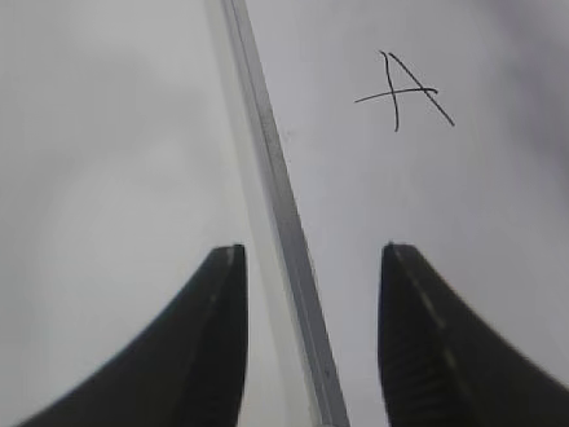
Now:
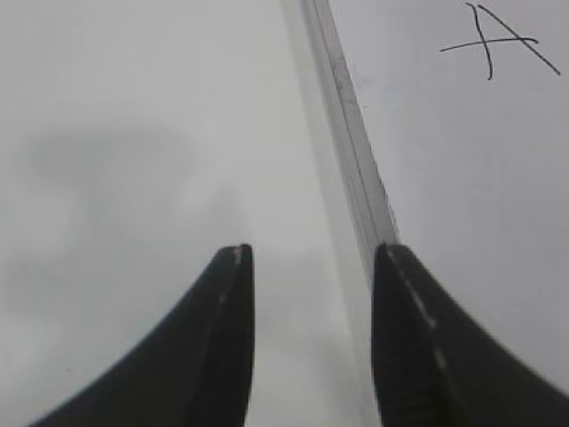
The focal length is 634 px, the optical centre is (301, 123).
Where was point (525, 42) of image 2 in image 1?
[427, 92]
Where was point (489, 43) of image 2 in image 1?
[397, 93]
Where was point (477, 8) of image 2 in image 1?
[389, 56]
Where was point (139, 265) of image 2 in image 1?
[99, 320]
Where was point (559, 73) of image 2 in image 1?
[453, 124]
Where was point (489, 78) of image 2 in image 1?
[395, 130]
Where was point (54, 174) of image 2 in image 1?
[14, 234]
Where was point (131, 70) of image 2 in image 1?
[75, 122]
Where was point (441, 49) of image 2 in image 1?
[356, 100]
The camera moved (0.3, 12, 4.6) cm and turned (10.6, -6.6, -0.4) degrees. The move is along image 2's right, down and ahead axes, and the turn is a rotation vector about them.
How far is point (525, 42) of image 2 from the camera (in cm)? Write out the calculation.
Same point in image 1: (427, 92)
Lens distortion: small
Corrected for the turn = (427, 92) rotated by (-10.6, 6.6, 0.4) degrees = (506, 212)
Parallax in y = 212 - 42 = 170 px
Pixels from centre = 212 - 123 = 89 px
Depth = (focal length * move down - pixels from centre * move ahead) / parallax = (634 * 12 - 89 * 4.6) / 170 = (7608 - 409.4) / 170 = 7198.6 / 170 = 42.3 cm
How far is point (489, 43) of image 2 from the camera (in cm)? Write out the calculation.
Same point in image 1: (397, 93)
Lens distortion: small
Corrected for the turn = (397, 93) rotated by (-10.6, 6.6, 0.4) degrees = (475, 213)
Parallax in y = 213 - 43 = 170 px
Pixels from centre = 213 - 123 = 90 px
Depth = (focal length * move down - pixels from centre * move ahead) / parallax = (634 * 12 - 90 * 4.6) / 170 = (7608 - 414) / 170 = 7194 / 170 = 42.3 cm
